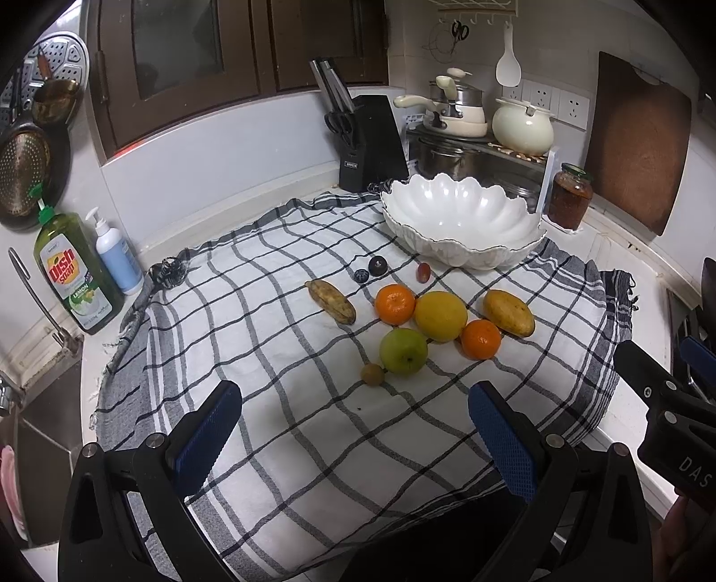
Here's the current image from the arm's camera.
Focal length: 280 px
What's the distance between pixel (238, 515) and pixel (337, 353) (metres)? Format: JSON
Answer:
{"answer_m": 0.207}
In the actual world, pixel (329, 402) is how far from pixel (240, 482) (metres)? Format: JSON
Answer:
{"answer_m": 0.123}
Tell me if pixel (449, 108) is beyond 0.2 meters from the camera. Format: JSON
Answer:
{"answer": true}
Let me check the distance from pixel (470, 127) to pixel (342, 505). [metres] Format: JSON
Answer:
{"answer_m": 0.763}
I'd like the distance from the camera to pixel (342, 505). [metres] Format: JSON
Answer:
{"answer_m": 0.191}
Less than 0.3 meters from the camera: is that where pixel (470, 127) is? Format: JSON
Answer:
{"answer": false}
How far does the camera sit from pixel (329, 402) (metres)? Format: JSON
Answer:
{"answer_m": 0.266}
